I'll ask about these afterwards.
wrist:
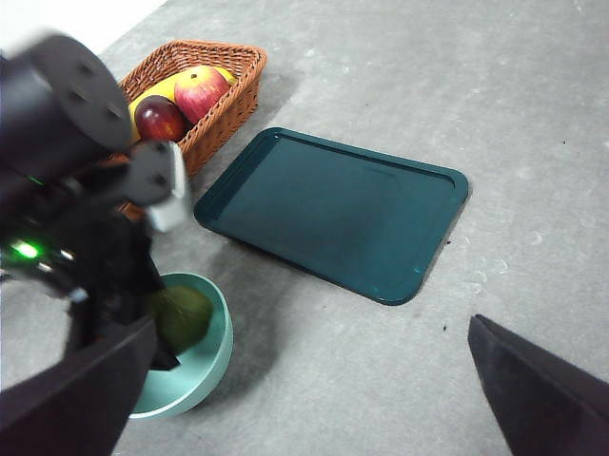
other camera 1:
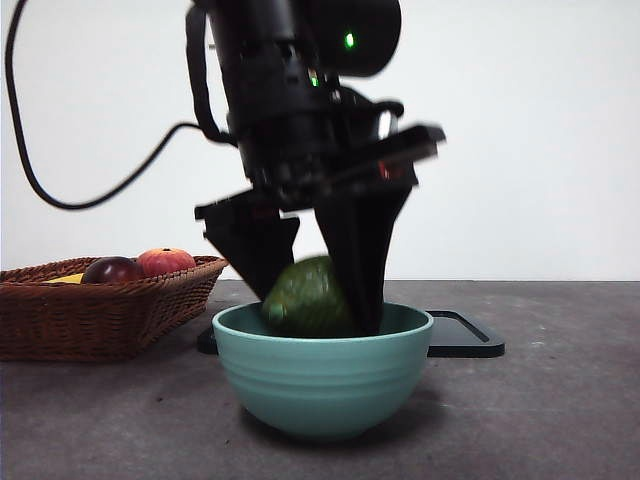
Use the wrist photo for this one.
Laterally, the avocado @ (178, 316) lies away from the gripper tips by 103 millimeters to the left.
